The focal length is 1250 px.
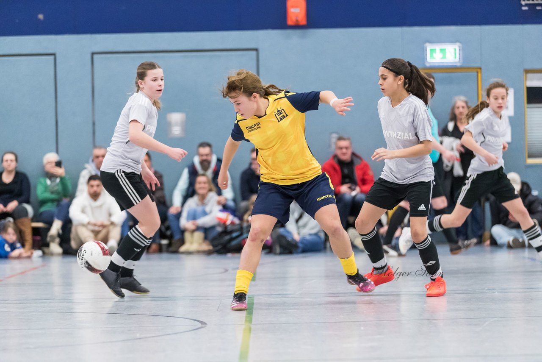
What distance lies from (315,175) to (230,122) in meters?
11.4

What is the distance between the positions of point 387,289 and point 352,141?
10.1 meters

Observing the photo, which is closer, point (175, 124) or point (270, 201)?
point (270, 201)

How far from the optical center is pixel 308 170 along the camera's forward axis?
8.84m

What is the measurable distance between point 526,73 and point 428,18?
70.9 inches

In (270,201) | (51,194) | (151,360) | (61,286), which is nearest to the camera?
(151,360)

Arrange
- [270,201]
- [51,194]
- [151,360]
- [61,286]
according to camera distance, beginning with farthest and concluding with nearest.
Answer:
[51,194], [61,286], [270,201], [151,360]

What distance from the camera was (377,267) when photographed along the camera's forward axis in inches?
394

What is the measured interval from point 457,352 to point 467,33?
14570mm

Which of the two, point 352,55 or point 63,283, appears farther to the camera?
point 352,55

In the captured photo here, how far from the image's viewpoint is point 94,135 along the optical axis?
20.2 meters

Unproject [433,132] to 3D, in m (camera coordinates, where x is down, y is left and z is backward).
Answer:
(-0.56, -1.90, -14.56)

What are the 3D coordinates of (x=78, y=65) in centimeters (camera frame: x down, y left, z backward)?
(-186, 311, -2014)

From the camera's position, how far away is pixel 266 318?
7.84m

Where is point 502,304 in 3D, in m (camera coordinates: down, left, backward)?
(0.83, -1.56, -8.40)

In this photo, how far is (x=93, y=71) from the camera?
2016cm

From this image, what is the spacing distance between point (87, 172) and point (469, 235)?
238 inches

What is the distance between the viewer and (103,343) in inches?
261

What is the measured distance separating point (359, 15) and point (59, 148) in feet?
17.4

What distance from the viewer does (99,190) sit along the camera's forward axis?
18.2 meters

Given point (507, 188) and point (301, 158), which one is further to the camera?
point (507, 188)

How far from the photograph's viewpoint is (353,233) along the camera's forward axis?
1780 centimetres

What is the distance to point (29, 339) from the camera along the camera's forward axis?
695cm
